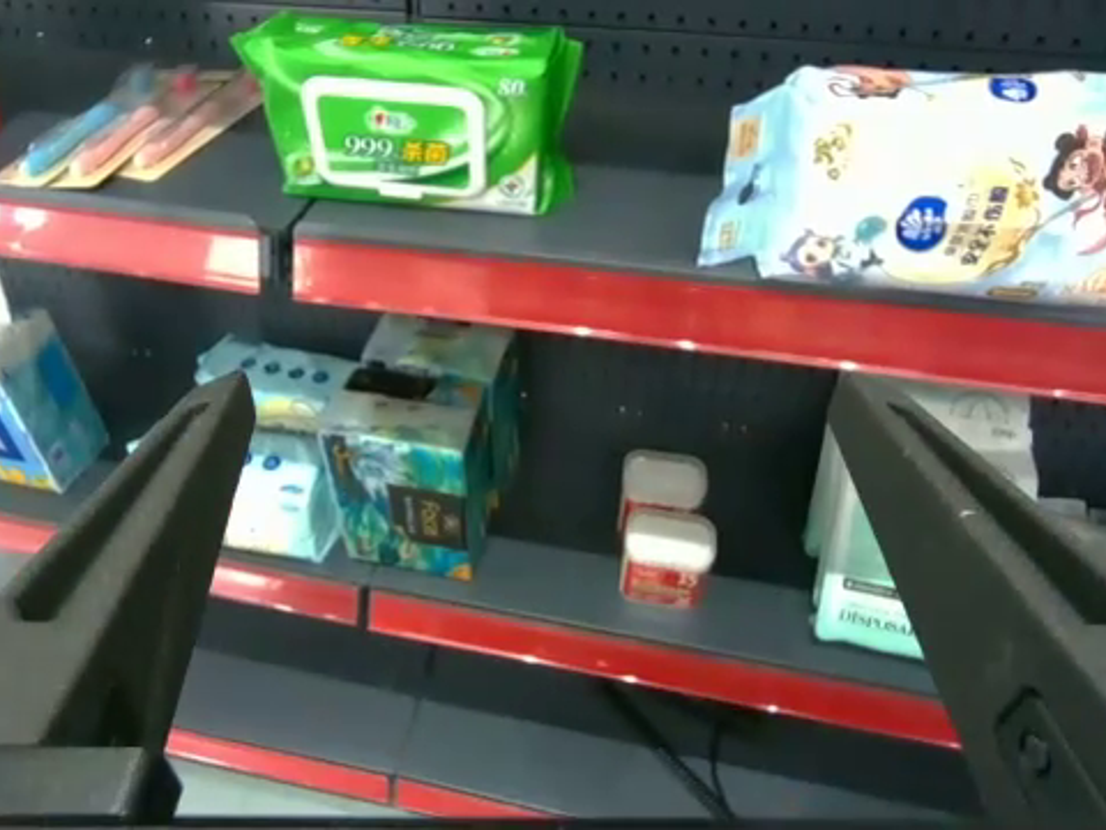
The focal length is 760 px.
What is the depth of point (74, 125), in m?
0.556
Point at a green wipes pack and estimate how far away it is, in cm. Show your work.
Pixel: (408, 111)
Edges: (266, 104), (563, 123)
Size in pixels = sqrt((563 - 266)^2 + (123 - 104)^2) = 298 px
True size ≈ 18.5 cm
Depth = focal length * true size / size in pixels = 760 * 18.5 / 298 = 47.2 cm
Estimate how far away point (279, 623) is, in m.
1.059
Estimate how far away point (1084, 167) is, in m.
0.373
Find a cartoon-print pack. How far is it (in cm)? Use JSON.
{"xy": [952, 187], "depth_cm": 38.1}
